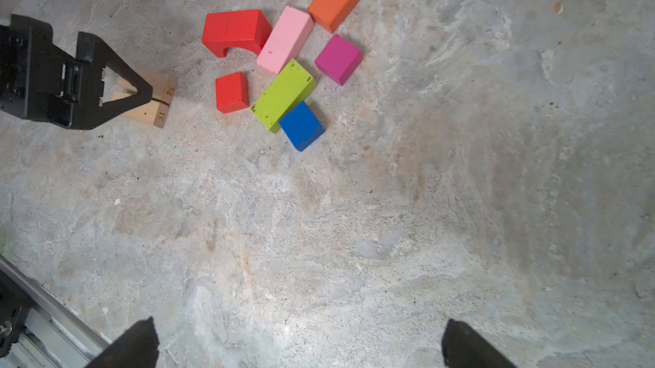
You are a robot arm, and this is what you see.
Select the object closer to the gripper's fingertips: the red block located at 233,28 or the blue cube located at 300,123. Answer: the blue cube
To get to the red block located at 233,28, must the magenta cube located at 340,58 move right or left in the picture? Answer: left
To be placed on the magenta cube located at 340,58, does the blue cube located at 300,123 have to go down or up in the frame? Answer: up
